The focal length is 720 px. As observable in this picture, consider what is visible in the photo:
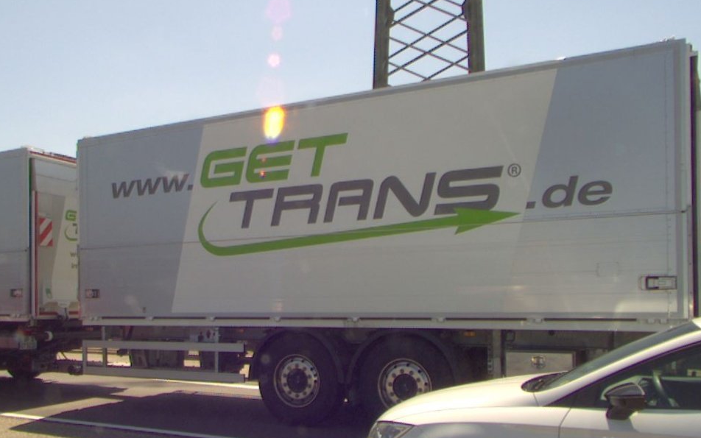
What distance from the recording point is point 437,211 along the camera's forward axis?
25.4ft

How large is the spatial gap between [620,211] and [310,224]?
3150mm

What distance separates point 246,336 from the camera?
911cm

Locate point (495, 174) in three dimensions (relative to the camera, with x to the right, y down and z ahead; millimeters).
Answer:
(1411, -412, 7560)

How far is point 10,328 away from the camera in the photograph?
1130cm

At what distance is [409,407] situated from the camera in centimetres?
467

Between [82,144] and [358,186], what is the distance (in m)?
4.17

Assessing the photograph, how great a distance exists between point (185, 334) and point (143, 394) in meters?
1.85

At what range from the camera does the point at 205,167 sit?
895 cm

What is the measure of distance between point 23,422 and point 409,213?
518 centimetres

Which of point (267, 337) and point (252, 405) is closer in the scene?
point (267, 337)

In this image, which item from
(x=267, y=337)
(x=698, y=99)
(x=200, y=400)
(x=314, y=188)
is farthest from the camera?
(x=200, y=400)

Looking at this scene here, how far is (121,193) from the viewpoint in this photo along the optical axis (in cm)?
944

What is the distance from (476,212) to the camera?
24.9 feet

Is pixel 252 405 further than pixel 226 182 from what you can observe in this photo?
Yes

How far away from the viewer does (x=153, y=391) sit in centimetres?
1135

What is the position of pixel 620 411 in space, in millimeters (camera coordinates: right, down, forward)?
(1321, 927, 3756)

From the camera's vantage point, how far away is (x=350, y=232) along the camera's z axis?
812cm

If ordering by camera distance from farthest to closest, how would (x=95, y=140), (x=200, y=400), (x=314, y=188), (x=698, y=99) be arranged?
(x=200, y=400)
(x=95, y=140)
(x=314, y=188)
(x=698, y=99)

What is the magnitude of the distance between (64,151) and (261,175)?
3.29m

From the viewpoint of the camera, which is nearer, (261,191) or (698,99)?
(698,99)

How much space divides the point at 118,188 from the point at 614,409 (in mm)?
7326

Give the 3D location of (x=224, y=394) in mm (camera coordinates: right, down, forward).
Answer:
(-1988, 2659, 11092)
